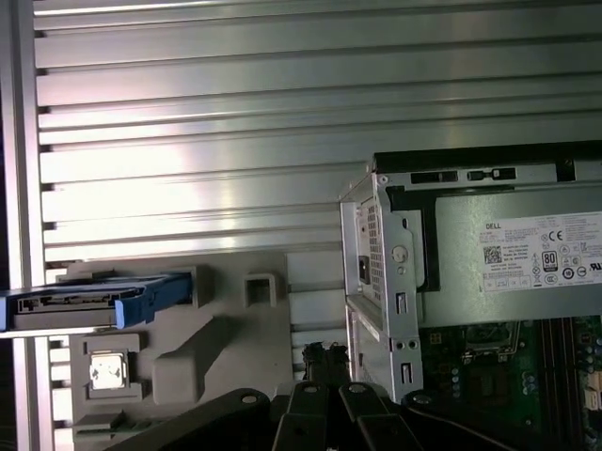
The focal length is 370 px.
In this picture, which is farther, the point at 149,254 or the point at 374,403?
the point at 149,254

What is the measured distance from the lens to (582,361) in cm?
34.9

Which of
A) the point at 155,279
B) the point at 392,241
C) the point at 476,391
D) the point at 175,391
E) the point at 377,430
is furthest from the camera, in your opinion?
the point at 476,391

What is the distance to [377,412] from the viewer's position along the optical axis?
100 millimetres

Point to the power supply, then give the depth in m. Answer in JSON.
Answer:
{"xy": [527, 273], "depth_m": 0.217}

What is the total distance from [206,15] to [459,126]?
283 millimetres

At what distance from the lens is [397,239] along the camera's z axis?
202 millimetres

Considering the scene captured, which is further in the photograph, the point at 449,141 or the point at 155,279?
the point at 449,141

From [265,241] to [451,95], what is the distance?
0.241 m

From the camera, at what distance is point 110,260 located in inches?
14.42

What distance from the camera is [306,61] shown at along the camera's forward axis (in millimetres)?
378

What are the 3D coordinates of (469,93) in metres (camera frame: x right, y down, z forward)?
(0.173, -0.140, 0.378)

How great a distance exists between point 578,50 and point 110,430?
591 millimetres

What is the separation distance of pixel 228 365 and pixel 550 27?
475mm

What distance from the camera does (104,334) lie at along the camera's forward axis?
0.352 m

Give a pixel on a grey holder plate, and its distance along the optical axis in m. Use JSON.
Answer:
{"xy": [217, 337], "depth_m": 0.327}

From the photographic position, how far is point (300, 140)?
375 millimetres

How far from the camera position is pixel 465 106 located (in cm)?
37.8

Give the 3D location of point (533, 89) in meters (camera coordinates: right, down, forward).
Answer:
(0.240, -0.145, 0.379)
